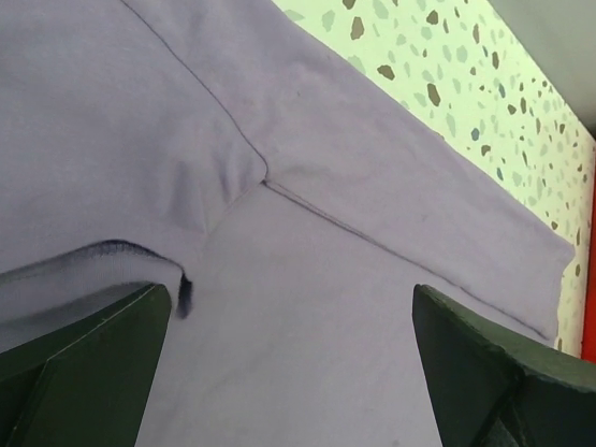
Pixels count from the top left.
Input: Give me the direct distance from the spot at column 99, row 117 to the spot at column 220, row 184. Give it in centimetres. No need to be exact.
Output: 7 cm
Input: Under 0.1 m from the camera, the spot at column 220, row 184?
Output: nope
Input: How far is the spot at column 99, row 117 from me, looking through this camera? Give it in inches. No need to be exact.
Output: 8 in
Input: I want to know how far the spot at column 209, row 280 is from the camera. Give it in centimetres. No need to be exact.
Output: 22 cm
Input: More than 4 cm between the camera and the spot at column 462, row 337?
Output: yep
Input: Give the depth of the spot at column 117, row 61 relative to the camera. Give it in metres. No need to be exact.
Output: 0.20 m
